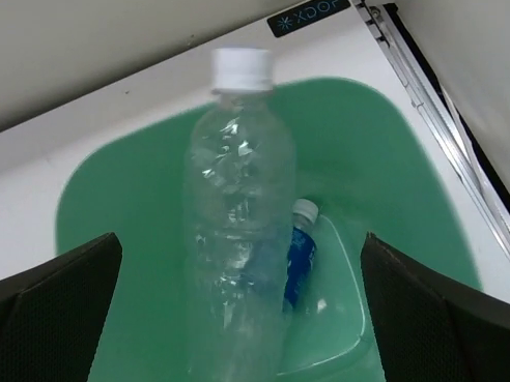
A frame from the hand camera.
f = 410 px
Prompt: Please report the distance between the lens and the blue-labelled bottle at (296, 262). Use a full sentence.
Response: From where the picture was taken, the blue-labelled bottle at (296, 262) is about 0.392 meters away.

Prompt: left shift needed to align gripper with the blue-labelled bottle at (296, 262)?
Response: No

